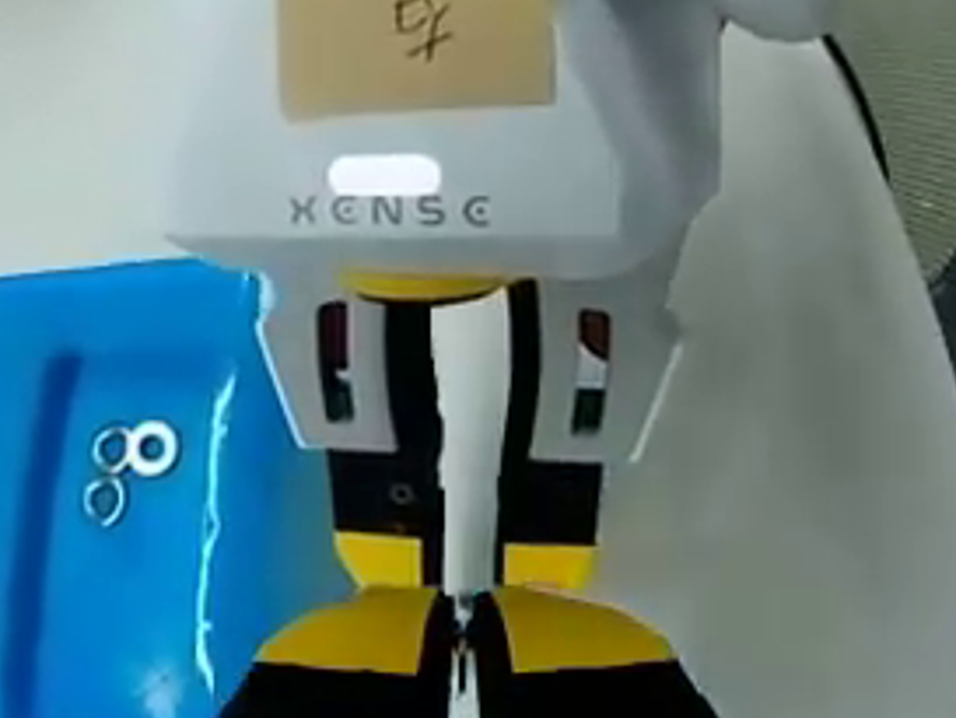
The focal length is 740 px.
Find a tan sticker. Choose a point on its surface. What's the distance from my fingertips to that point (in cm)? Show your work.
Where the fingertips would meet: pixel (482, 601), depth ≈ 11.6 cm
Tan sticker: pixel (393, 26), depth ≈ 6.4 cm
Forward = object depth − fingertip depth = 6.4 − 11.6 = -5.2 cm
Right of the fingertips ≈ -1.0 cm
Down from the fingertips ≈ -7.9 cm
Distance = √(forward² + right² + down²) = √((-5.2)² + (-1.0)² + (-7.9)²) = 9.5 cm
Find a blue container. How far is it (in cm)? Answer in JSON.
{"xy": [68, 646], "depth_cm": 20.4}
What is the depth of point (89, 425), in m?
0.25
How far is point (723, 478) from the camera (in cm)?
21.7
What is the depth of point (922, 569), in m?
0.19
